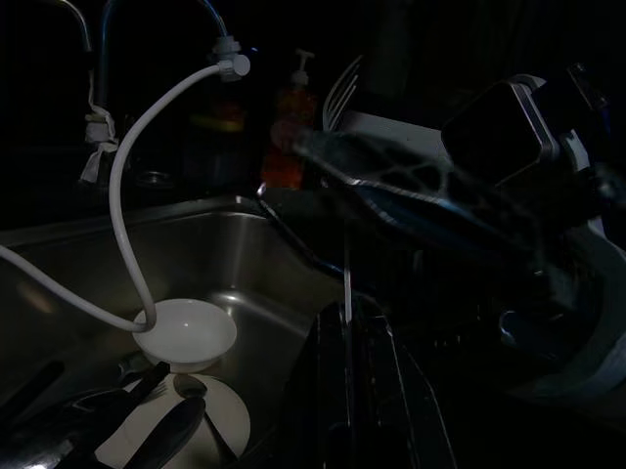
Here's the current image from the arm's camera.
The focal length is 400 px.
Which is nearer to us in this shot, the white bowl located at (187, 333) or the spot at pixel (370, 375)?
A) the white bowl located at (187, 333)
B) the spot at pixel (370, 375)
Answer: B
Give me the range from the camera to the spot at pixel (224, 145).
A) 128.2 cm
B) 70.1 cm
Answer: B
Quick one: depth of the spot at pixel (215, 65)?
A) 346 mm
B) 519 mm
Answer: B
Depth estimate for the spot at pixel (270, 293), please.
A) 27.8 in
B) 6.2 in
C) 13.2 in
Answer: A
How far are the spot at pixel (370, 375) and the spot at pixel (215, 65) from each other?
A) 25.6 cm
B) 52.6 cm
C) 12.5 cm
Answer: B
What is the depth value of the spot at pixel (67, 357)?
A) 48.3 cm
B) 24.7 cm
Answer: A
